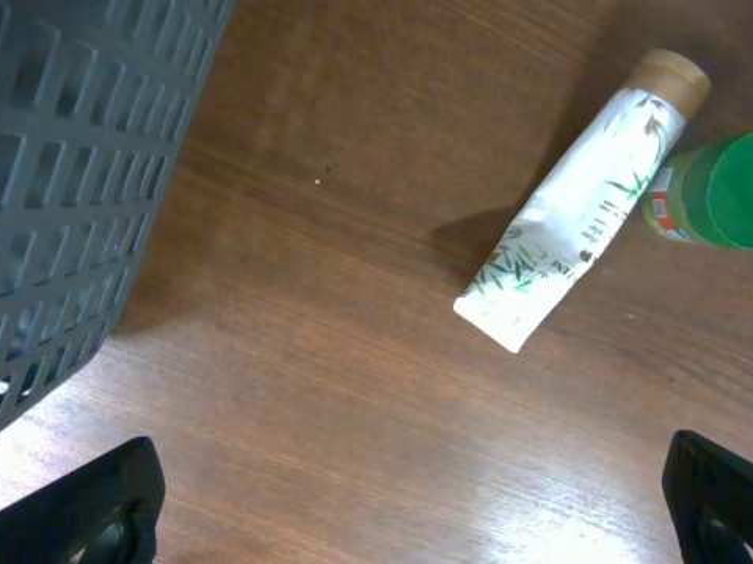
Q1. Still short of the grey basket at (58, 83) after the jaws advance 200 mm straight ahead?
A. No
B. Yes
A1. A

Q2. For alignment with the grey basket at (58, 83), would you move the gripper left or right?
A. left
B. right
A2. A

